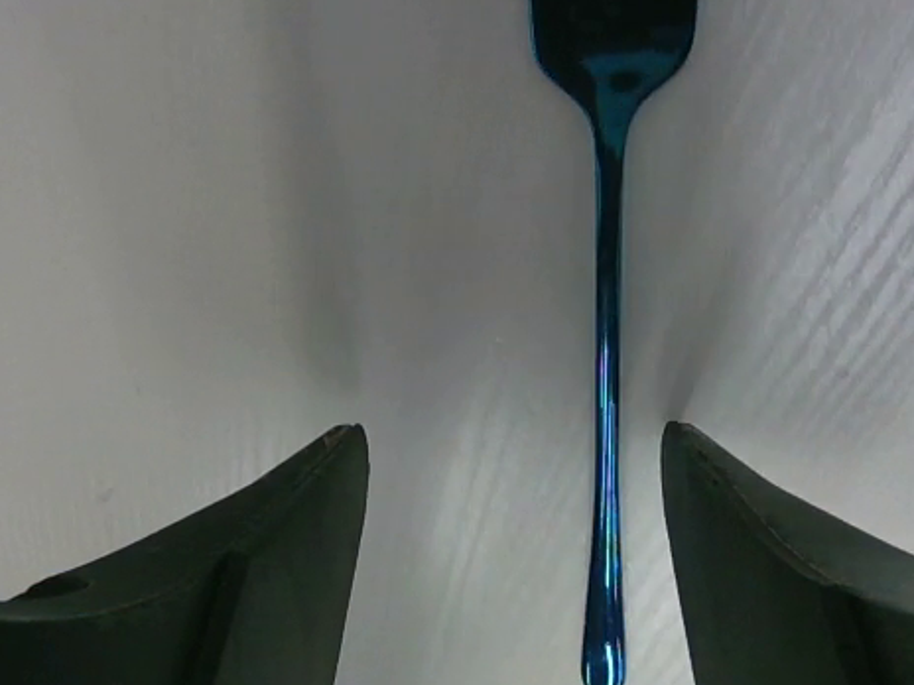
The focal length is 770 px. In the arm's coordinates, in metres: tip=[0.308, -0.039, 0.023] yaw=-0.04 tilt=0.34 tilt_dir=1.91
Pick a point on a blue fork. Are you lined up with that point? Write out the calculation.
Blue fork: pixel (611, 8)
Where the gripper would land: (518, 412)
Offset right in the image ≈ 0.015 m
Offset up in the image ≈ 0.078 m
Image right, in the arm's axes = (cos(yaw), sin(yaw)) = (cos(-0.04), sin(-0.04)) = (0.999, -0.040)
Image up, in the arm's axes = (-sin(yaw), cos(yaw)) = (0.040, 0.999)
Move = offset right * image right + offset up * image up = 0.015 * (0.999, -0.040) + 0.078 * (0.040, 0.999) = (0.018, 0.077) m
New position = tip + move = (0.308, -0.039) + (0.018, 0.077) = (0.326, 0.038) m
Distance to move = sqrt(0.018^2 + 0.077^2) = 0.079 m
Lined up (within 0.02 m)? 0.079 >= 0.02, so no
